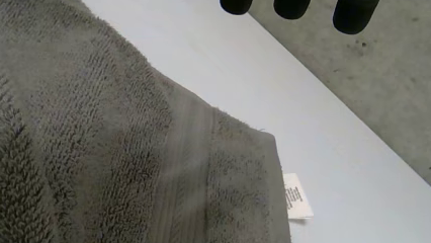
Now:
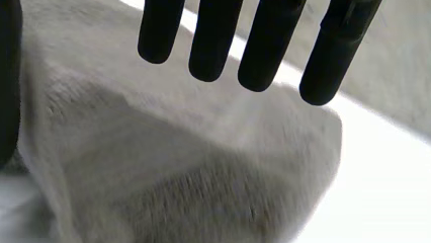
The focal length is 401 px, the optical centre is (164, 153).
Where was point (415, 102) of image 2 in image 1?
out of view
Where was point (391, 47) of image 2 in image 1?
[429, 100]
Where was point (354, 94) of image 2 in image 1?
[383, 134]
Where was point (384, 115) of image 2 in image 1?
[405, 160]
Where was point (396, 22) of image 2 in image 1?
out of view
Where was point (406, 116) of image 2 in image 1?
[425, 167]
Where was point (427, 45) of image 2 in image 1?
out of view
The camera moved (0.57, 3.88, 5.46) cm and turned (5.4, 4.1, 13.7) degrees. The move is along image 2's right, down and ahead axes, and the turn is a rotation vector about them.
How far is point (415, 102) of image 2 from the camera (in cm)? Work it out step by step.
Same point in image 1: out of view, so can't triangulate
Estimated depth ~ 51.8 cm
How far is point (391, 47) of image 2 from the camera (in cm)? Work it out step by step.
Same point in image 1: (429, 100)
Lens distortion: small
Corrected for the turn = (429, 100) rotated by (-5.4, -4.1, -13.7) degrees = (372, 85)
Shift in y = 85 - 47 = 38 px
Pixels from centre = 85 - 153 = -68 px
Depth = (focal length * move down - pixels from centre * move ahead) / shift = (401 * 3.88 - (-68) * 5.46) / 38 = (1555.88 - (-371.28)) / 38 = 1927.16 / 38 = 50.7 cm
